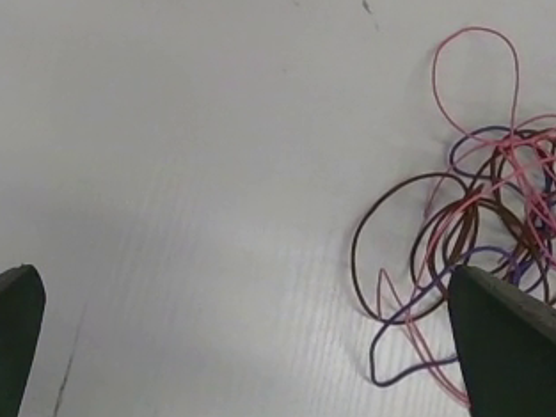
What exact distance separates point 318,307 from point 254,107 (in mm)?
96

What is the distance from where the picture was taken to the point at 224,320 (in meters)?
0.31

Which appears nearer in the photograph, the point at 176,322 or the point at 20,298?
the point at 20,298

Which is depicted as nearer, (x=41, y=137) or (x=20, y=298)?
(x=20, y=298)

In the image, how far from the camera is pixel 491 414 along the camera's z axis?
0.13 meters

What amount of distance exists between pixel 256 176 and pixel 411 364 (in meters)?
0.11

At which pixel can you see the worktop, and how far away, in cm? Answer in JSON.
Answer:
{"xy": [125, 31], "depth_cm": 31.8}

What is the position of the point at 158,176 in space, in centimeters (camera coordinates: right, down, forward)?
(-5.6, -1.4, 31.2)

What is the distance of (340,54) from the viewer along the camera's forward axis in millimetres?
328

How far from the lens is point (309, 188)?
31.9 cm

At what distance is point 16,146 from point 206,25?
0.340 ft

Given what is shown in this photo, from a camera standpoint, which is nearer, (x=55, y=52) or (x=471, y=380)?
(x=471, y=380)

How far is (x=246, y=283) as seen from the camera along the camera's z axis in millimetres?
312

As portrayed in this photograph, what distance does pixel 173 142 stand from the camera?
31.5 cm

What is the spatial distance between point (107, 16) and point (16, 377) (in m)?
0.23

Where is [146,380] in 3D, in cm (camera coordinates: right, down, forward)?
(-5.9, 7.6, 30.2)

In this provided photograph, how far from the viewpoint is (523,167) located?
1.085 ft

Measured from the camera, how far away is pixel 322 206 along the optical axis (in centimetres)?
31.9
